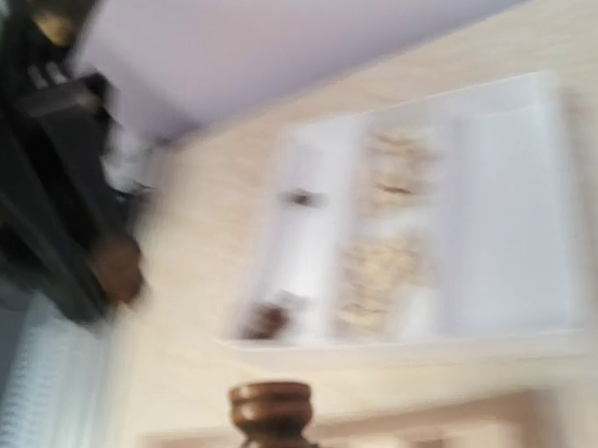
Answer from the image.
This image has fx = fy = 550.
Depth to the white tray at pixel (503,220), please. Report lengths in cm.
42.6 centimetres
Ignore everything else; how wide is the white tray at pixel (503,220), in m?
0.270 metres
